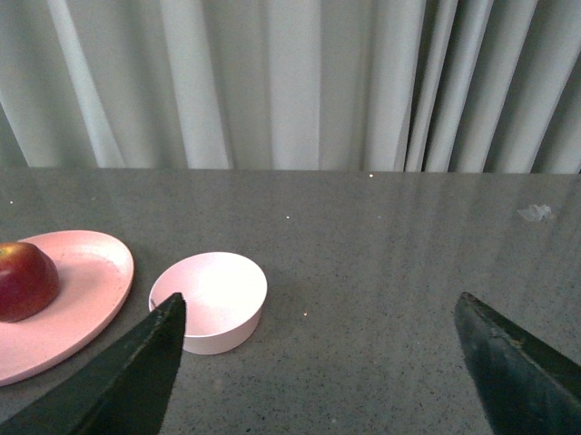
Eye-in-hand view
| the bowl located at 222,285 depth along approach from the fingertips | 0.270m |
| the apple located at 29,275 left or right of hand | left |
| end effector lateral offset to the bowl located at 222,285 | 0.093m to the left |
| the apple located at 29,275 observed depth | 0.389m |
